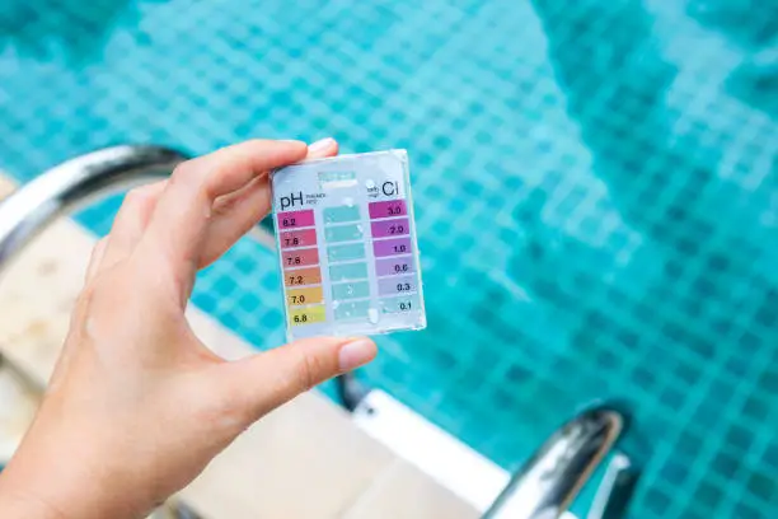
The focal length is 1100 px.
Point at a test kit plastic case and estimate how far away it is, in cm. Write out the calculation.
Position in the image: (348, 246)
Endpoints: (337, 157), (359, 333)
Size in the image = √((359 - 337)² + (333 - 157)²) = 177 px
Physical size ≈ 6.5 cm
Depth = focal length · physical size / size in the image = 1100 · 6.5 / 177 = 40.4 cm
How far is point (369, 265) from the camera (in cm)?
40.4
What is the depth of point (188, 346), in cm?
35.6
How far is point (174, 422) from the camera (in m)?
0.35
